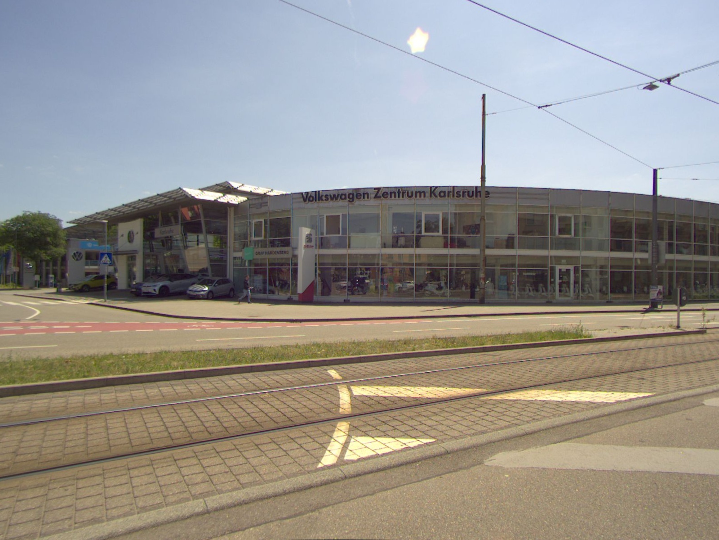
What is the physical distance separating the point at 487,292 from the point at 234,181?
85.2ft

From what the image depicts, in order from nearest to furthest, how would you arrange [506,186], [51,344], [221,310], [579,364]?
[579,364]
[51,344]
[221,310]
[506,186]

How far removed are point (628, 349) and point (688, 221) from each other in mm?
36579

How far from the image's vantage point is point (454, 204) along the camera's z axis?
98.4 feet

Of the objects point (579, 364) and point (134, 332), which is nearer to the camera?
point (579, 364)

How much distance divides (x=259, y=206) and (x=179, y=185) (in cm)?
585

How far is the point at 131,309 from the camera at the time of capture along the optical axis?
70.1ft

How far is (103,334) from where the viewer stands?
1121 cm

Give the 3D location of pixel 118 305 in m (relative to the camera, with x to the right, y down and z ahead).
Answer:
(-13.25, 1.87, 23.83)

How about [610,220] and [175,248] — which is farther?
[175,248]

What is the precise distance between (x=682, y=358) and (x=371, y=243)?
21.8m

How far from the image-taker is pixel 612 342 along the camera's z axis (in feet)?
33.7

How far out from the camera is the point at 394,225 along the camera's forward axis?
28.9m

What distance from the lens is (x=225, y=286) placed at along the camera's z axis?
3279 cm

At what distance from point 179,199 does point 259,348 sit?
28667mm

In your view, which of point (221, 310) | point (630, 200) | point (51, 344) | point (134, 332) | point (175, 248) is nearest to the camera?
point (51, 344)

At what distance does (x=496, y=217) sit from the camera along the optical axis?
97.2 feet

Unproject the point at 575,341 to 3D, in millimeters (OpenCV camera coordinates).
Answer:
(4983, 1593, 10432)

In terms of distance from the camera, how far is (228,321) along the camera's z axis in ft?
52.3

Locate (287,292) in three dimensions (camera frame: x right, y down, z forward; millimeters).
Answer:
(-5115, 1497, 31103)

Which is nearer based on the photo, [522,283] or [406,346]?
[406,346]

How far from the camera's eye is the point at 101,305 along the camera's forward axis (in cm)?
2336

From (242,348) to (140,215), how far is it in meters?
35.3
